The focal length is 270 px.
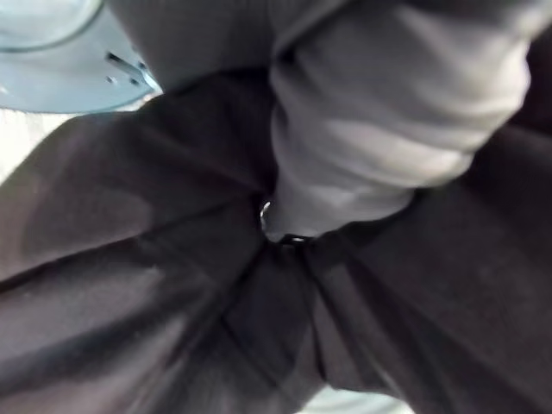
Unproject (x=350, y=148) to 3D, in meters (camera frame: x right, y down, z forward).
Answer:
(0.012, -0.013, 0.046)

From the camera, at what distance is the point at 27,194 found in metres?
0.069

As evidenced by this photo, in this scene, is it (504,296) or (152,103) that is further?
(152,103)

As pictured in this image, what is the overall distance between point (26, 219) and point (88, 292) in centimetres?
2.5

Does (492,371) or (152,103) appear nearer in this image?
(492,371)

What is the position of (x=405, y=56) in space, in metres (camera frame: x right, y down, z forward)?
(0.016, -0.022, 0.036)

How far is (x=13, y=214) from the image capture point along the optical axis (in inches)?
2.68

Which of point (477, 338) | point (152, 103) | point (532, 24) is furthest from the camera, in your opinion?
point (152, 103)

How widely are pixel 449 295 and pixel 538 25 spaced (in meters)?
0.045

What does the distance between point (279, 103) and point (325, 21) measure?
16 mm

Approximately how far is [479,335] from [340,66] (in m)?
0.055

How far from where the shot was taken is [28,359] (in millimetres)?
60

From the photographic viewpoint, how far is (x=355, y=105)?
0.043 metres

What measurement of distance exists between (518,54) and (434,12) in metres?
0.013

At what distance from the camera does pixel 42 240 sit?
0.066 metres

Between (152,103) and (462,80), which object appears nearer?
(462,80)

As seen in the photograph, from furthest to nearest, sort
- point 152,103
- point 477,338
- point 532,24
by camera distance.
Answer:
point 152,103 → point 477,338 → point 532,24

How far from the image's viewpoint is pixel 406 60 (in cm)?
3.7

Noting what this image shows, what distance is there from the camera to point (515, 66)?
0.035 metres

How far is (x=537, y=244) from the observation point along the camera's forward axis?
0.061 metres

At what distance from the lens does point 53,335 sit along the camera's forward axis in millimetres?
63

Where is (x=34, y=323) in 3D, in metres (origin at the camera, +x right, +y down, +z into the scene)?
(-0.058, 0.023, 0.062)
